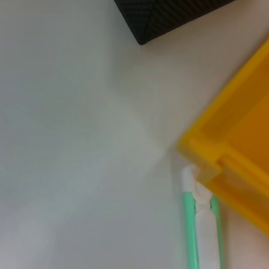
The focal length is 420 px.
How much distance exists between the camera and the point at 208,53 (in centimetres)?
21.3

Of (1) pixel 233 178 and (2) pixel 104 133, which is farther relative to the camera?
(2) pixel 104 133

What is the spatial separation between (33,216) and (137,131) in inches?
2.46

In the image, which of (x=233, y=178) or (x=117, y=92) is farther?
(x=117, y=92)

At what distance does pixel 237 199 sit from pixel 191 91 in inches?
2.52

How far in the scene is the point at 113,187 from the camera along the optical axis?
196 millimetres

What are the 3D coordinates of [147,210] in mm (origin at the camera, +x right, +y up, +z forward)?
(6, -35, 196)

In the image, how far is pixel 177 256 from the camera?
7.62 inches

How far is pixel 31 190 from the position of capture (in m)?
0.191

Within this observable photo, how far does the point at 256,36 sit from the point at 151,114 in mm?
68

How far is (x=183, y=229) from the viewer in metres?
0.196

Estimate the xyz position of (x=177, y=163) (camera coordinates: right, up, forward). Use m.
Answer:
(0.020, -0.014, 0.201)

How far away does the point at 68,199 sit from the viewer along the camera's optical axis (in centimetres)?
19.2

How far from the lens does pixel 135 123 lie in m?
0.203

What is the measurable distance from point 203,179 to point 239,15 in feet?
0.327

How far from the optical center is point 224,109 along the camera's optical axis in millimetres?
130

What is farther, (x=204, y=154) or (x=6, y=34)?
(x=6, y=34)
